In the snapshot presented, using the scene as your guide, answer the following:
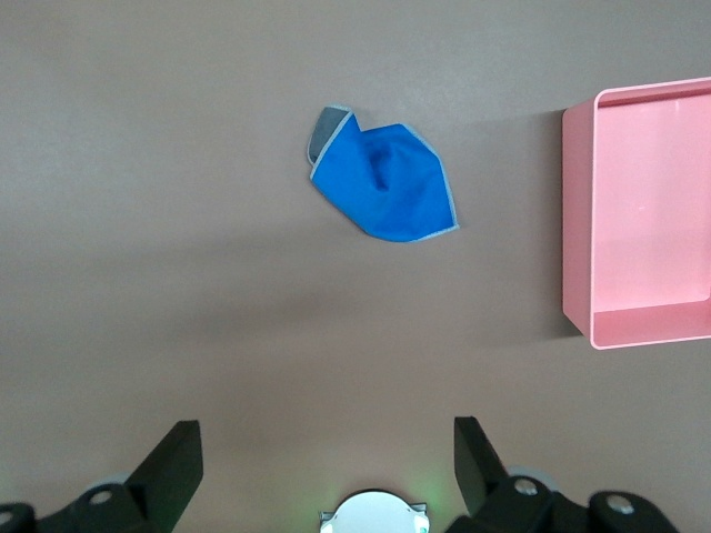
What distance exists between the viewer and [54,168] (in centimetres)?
60.7

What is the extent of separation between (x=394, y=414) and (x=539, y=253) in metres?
0.34

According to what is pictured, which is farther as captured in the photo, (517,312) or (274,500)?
(274,500)

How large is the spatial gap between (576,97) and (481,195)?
0.584 feet

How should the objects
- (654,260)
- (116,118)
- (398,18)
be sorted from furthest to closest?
(654,260), (116,118), (398,18)

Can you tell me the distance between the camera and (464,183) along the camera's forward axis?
607 millimetres

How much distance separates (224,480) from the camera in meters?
0.74

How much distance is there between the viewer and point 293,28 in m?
0.56

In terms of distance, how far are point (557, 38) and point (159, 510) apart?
2.144 feet

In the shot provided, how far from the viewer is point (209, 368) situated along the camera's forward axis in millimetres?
683

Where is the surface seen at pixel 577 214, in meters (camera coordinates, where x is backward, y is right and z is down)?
(-0.564, 0.289, -0.071)

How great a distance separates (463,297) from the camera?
0.65m

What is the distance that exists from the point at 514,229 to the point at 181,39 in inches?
20.68

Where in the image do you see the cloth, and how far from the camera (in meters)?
(383, 184), 0.559 meters

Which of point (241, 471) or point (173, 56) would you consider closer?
point (173, 56)

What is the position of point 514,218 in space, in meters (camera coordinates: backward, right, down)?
(-0.618, 0.226, -0.072)

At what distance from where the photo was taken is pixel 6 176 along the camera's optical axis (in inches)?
24.05

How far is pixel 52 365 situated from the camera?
27.02 inches
